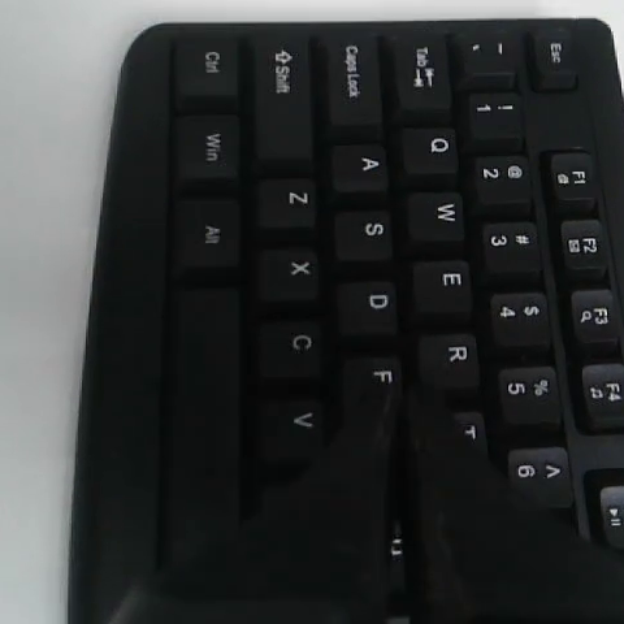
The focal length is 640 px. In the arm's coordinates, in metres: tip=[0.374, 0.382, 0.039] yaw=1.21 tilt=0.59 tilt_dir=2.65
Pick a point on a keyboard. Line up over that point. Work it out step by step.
Keyboard: at (347, 207)
Spot straight below the gripper: (385, 459)
Offset right in the picture ≈ -0.011 m
Offset up in the picture ≈ 0.062 m
Picture right, in the arm's axes = (cos(yaw), sin(yaw)) = (cos(1.21), sin(1.21)) = (0.353, 0.936)
Picture up, in the arm's axes = (-sin(yaw), cos(yaw)) = (-0.936, 0.353)
Move = offset right × picture right + offset up × picture up = -0.011 × (0.353, 0.936) + 0.062 × (-0.936, 0.353) = (-0.062, 0.012) m
New position = tip + move = (0.374, 0.382) + (-0.062, 0.012) = (0.312, 0.394) m
Distance to move = √((-0.062)² + 0.012²) = 0.063 m
Lined up before the move (within 0.02 m)? 0.063 ≥ 0.02, so no
